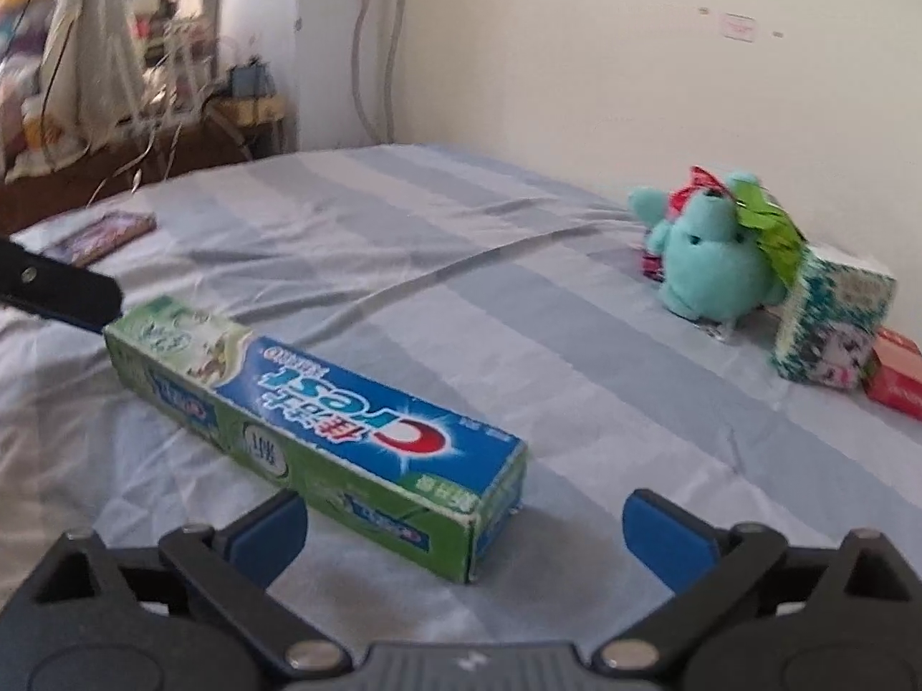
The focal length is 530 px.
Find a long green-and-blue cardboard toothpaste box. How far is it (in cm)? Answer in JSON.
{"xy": [316, 421], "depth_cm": 16.6}
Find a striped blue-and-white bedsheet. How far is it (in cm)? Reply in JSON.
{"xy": [531, 281], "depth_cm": 33.2}
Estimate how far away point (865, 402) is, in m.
0.251
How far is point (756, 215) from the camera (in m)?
0.265
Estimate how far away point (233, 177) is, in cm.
51.2
